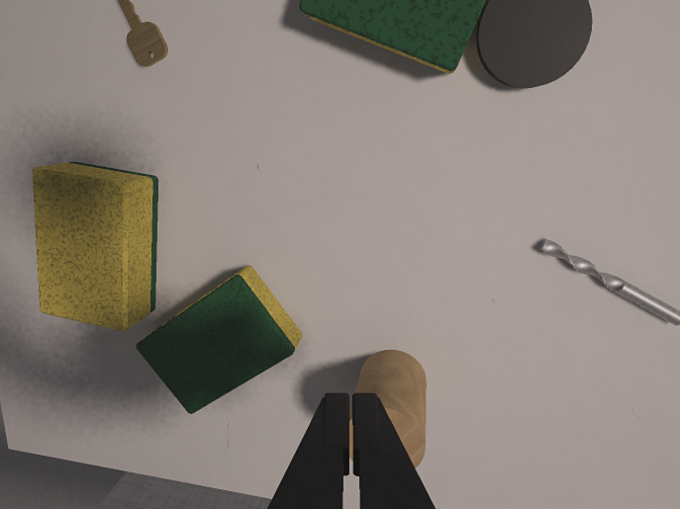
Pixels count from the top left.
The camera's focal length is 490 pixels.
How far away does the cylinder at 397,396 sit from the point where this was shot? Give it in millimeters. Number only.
274
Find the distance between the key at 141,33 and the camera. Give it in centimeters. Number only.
29.3
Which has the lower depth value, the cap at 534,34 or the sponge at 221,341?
cap
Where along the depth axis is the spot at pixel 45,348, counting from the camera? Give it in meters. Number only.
0.378
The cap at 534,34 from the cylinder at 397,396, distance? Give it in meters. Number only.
0.205
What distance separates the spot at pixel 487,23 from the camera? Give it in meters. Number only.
0.251
